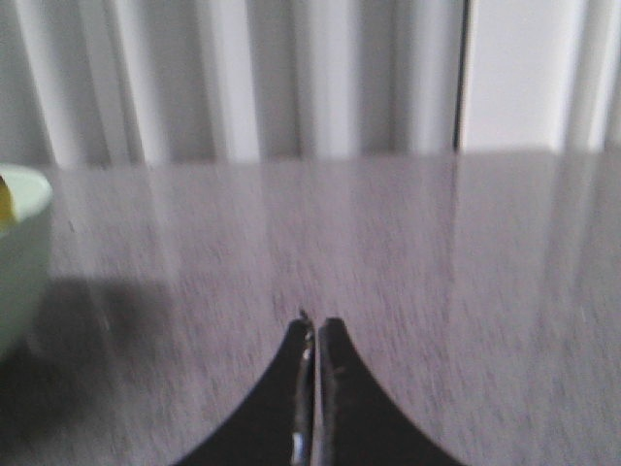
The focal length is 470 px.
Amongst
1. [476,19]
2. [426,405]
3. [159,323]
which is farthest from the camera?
[476,19]

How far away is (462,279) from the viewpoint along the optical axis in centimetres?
32.8

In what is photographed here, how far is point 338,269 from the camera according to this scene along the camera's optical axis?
0.351 meters

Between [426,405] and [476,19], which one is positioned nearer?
[426,405]

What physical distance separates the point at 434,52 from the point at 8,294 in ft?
1.801

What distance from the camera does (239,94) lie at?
2.133 feet

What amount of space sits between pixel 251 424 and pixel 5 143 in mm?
776

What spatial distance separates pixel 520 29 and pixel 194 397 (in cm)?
57.5

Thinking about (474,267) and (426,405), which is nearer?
(426,405)

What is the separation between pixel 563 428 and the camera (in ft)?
0.673

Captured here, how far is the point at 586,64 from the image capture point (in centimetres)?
59.4

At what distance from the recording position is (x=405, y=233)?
0.404 metres

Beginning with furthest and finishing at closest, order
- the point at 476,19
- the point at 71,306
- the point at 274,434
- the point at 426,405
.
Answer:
the point at 476,19 → the point at 71,306 → the point at 426,405 → the point at 274,434

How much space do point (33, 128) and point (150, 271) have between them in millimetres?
469

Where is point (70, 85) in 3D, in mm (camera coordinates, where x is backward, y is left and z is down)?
(-661, 336, -189)

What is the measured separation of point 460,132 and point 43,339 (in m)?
0.553

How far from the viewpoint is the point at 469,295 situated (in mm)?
308

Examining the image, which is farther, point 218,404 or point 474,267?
point 474,267

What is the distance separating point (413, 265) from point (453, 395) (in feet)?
0.438

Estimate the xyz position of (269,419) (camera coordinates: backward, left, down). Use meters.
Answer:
(-0.074, 0.007, 0.030)

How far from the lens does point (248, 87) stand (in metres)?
0.639

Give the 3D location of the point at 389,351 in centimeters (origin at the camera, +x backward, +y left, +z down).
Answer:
(-25.9, -4.1, 7.0)

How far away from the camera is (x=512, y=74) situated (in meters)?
0.614
